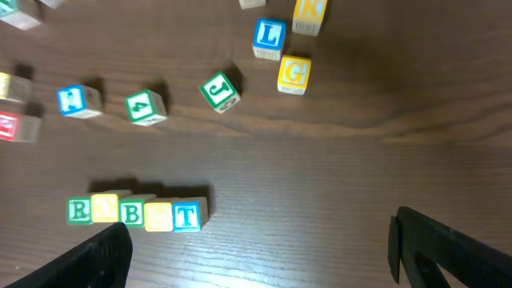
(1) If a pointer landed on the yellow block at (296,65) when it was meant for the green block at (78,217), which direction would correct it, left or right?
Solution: left
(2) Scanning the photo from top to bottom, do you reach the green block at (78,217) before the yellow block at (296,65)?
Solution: no
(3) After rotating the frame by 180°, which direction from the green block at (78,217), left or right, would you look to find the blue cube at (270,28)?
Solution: left
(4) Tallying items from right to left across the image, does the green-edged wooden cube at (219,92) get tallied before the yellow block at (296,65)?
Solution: no
